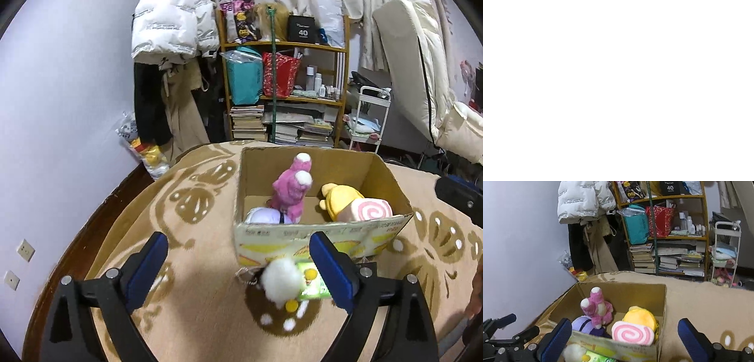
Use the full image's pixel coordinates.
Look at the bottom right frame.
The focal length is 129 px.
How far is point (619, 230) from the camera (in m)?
1.18
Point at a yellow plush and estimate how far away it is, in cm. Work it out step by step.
Location: (639, 314)
Edge pixels: (626, 312), (657, 323)
Span in the image = √((657 - 626)² + (323 - 312)²) = 33 px
Actual span ≈ 7.6 cm
Distance from the camera = focal length · actual span / span in the image = 129 · 7.6 / 33 = 29.7 cm
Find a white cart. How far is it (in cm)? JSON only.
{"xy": [724, 252], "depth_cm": 67.2}
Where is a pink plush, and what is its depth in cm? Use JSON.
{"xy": [597, 309], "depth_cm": 28.9}
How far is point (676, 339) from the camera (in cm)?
26.5
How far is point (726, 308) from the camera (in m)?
0.28
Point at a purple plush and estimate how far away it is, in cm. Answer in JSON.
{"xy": [584, 325], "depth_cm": 29.1}
